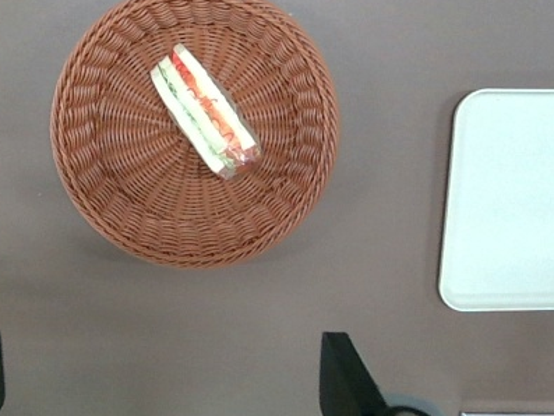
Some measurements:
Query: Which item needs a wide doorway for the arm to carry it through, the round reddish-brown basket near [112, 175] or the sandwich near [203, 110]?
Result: the round reddish-brown basket
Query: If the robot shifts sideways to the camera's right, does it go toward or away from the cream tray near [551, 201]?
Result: toward
